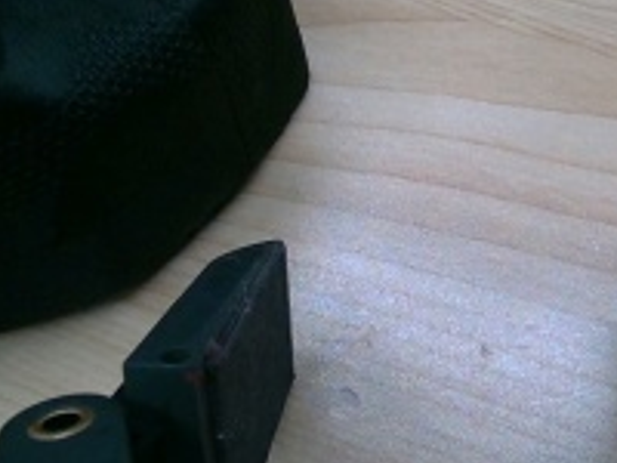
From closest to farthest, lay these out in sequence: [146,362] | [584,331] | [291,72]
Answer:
[146,362], [584,331], [291,72]

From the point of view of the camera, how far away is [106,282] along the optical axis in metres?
0.114

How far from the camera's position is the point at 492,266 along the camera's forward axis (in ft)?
0.364

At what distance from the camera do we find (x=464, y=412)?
0.323 feet

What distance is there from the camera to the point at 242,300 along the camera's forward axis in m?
0.080

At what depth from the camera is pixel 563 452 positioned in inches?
3.65

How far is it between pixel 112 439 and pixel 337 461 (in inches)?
1.72

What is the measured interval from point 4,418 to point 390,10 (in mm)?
107

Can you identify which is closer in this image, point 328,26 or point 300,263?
point 300,263

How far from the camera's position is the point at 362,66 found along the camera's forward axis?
14.0cm

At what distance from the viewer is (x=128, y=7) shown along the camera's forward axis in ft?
0.319

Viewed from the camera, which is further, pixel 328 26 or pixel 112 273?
pixel 328 26

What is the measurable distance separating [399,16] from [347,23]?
0.45 inches

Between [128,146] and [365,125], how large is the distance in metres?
0.048

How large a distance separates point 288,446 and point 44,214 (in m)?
0.047

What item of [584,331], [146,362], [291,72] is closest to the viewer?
[146,362]

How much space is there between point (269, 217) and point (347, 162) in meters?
0.018

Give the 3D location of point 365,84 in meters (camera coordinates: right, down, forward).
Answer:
(0.012, -0.029, 0.137)

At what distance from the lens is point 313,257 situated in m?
0.117

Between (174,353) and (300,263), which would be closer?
(174,353)

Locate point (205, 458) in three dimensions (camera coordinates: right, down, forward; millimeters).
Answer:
(-10, 22, 67)

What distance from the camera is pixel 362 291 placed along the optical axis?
4.42 inches

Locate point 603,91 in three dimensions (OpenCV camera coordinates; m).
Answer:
(0.059, -0.028, 0.128)
